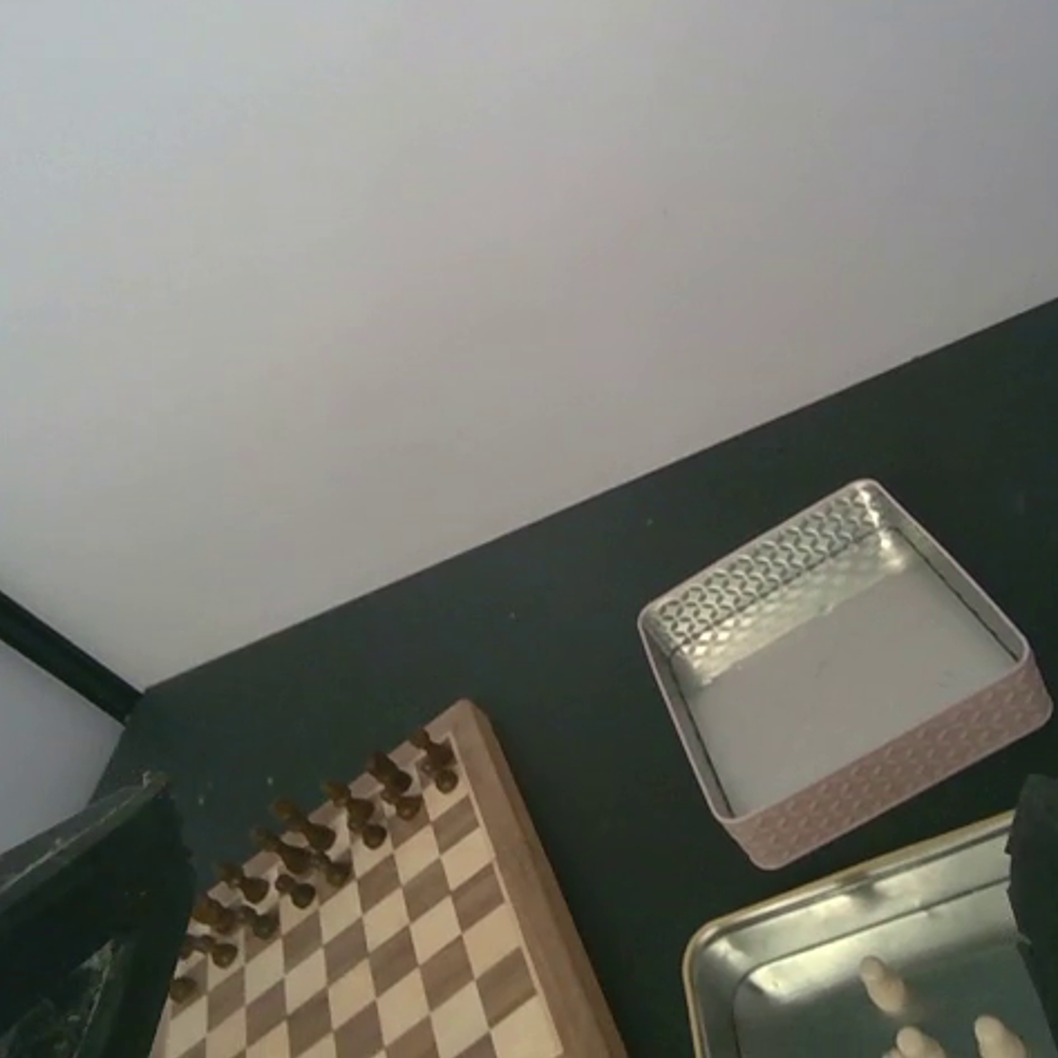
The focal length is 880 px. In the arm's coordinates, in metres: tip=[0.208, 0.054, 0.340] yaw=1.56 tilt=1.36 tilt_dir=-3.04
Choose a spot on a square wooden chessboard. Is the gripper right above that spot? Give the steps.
Square wooden chessboard: at (444, 953)
Going straight down, the gripper lands: below the image
Gap right in the image ≈ -0.271 m
Gap up in the image ≈ 0.170 m
Image right, in the arm's axes = (cos(yaw), sin(yaw)) = (cos(1.56), sin(1.56)) = (0.011, 1.000)
Image up, in the arm's axes = (-sin(yaw), cos(yaw)) = (-1.000, 0.011)
Move = gap right × image right + gap up × image up = -0.271 × (0.011, 1.000) + 0.170 × (-1.000, 0.011) = (-0.173, -0.269) m
Goal = tip + move = (0.208, 0.054) + (-0.173, -0.269) = (0.035, -0.215) m
Distance to move = √((-0.173)² + (-0.269)²) = 0.320 m
Lined up (within 0.02 m)? 0.320 ≥ 0.02, so no
